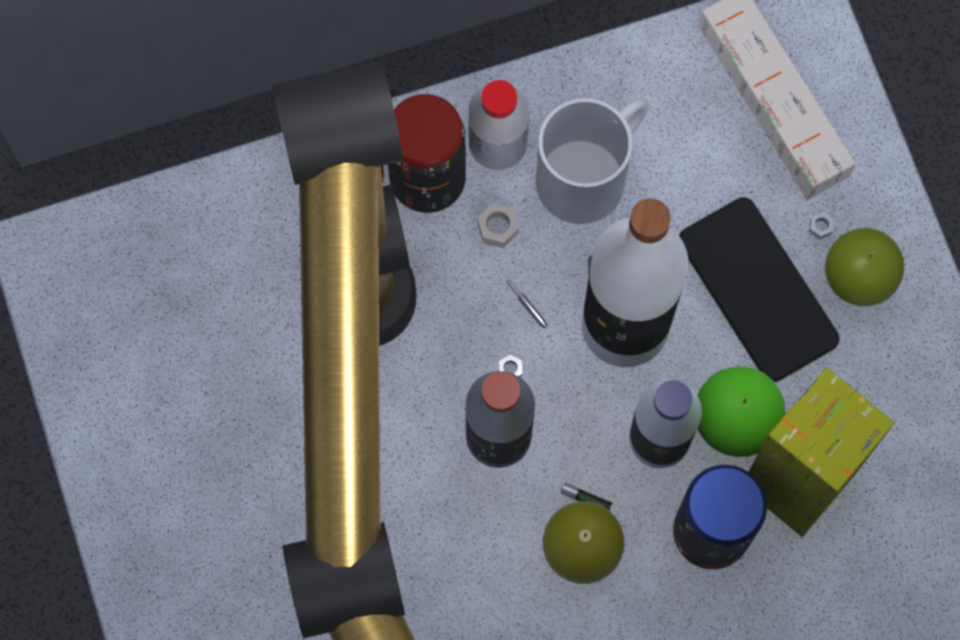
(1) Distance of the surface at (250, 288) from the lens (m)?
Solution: about 2.05 meters
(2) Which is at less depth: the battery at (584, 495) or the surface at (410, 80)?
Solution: the battery at (584, 495)
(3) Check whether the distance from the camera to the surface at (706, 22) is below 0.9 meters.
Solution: nope
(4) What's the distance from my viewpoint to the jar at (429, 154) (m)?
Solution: about 1.94 meters
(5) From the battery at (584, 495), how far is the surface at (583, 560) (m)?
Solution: about 0.08 meters
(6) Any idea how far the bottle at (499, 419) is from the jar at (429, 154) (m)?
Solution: about 0.23 meters
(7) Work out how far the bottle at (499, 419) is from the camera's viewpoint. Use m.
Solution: about 1.88 meters
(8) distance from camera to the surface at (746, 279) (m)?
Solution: about 2.04 meters
